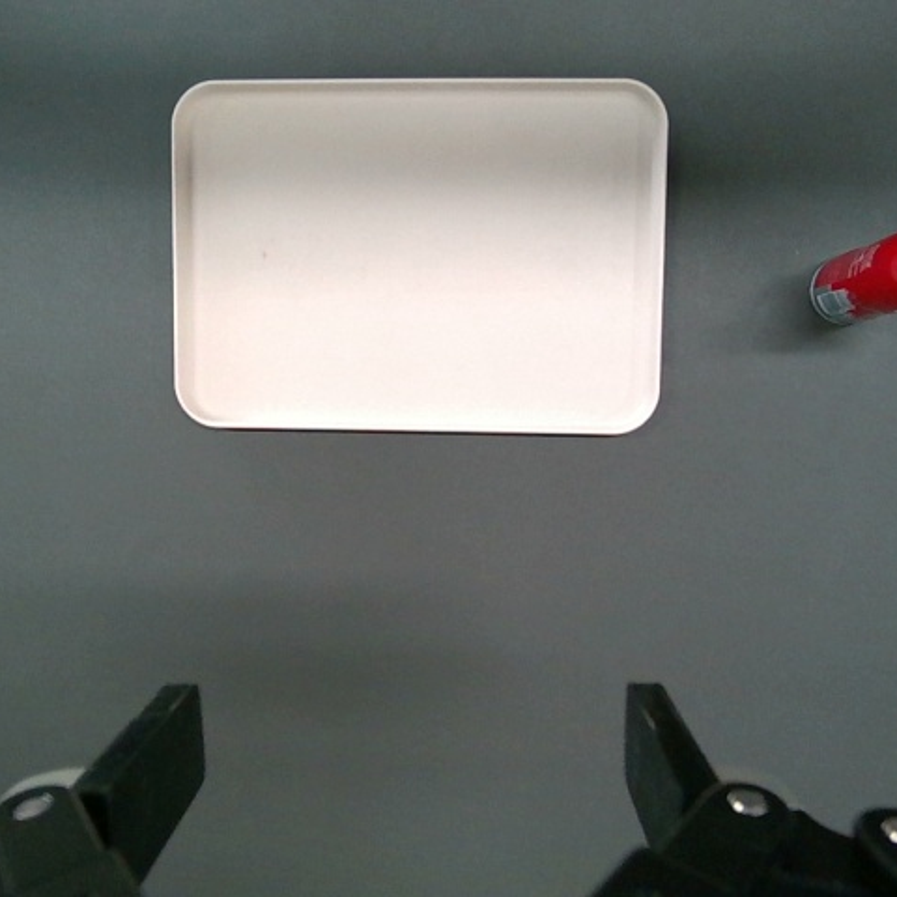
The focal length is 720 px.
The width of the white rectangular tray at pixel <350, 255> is twenty-seven centimetres.
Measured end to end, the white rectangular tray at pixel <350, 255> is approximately thirty-eight centimetres.
